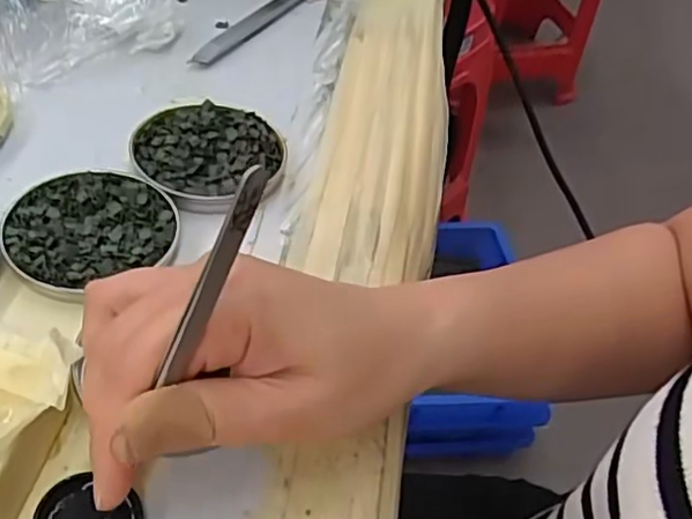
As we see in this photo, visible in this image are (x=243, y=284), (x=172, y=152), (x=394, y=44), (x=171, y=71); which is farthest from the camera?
(x=394, y=44)

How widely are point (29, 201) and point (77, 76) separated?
117 mm

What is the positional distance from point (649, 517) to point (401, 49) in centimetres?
33.8

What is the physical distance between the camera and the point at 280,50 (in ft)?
1.507

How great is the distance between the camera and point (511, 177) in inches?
73.25

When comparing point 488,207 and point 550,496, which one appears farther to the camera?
point 488,207

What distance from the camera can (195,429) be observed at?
201 millimetres

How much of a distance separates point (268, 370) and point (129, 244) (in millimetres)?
129

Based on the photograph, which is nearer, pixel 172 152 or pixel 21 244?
pixel 21 244

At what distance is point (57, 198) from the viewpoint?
0.323 metres

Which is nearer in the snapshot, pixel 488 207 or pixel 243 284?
pixel 243 284

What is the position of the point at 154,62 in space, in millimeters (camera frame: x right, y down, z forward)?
(-117, -118, 427)

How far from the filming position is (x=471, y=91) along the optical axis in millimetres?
1298

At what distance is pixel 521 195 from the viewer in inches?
72.32

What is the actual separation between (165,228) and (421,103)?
18.4 centimetres

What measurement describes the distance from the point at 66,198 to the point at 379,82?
0.661ft

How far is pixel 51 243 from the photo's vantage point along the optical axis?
0.303 m

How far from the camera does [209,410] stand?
0.203 metres

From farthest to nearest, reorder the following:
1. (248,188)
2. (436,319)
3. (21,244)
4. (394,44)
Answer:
(394,44)
(21,244)
(436,319)
(248,188)

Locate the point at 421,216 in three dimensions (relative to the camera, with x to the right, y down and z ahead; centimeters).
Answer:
(3.7, -2.1, 36.6)

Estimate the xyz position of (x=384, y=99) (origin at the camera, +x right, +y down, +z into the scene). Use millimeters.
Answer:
(20, -90, 420)

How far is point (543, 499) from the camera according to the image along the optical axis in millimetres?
479

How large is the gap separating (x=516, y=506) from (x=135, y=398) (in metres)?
0.347
